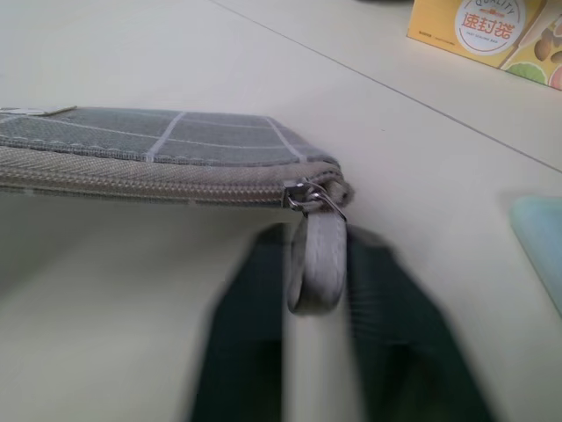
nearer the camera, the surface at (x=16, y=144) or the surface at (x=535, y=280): surface at (x=16, y=144)
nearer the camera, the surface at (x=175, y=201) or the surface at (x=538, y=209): surface at (x=175, y=201)
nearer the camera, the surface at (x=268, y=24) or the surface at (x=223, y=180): surface at (x=223, y=180)
